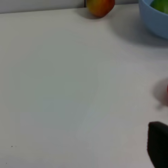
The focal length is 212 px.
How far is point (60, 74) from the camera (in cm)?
45.8
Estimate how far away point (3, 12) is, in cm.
63.5
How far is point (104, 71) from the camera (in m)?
0.46
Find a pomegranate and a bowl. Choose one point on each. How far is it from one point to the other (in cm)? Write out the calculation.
Pomegranate: at (100, 6), depth: about 55.0 cm
Bowl: at (157, 21), depth: about 46.2 cm
Gap across the image: about 12.6 cm
Depth gap = 55.0 - 46.2 = 8.8 cm
Distance = sqrt(gap across the image^2 + depth gap^2) = sqrt(12.6^2 + 8.8^2) = 15.4 cm
